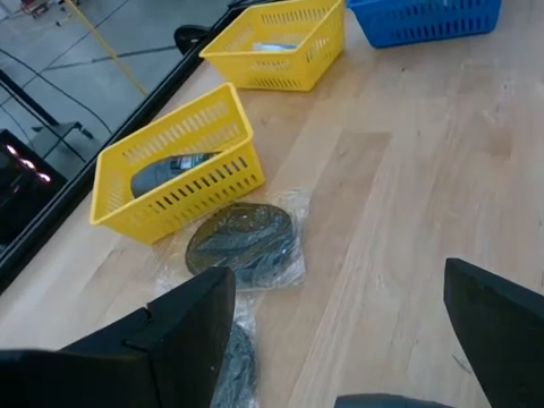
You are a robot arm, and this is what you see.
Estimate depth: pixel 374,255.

24.7 cm.

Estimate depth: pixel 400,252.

24.0 cm.

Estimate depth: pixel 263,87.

45.1 cm.

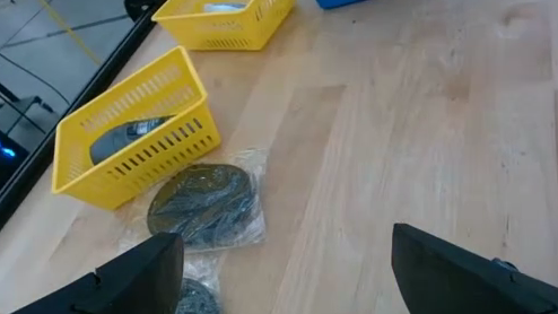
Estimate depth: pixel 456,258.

8.3 cm.

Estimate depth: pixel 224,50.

44.8 cm.

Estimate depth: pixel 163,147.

30.1 cm.

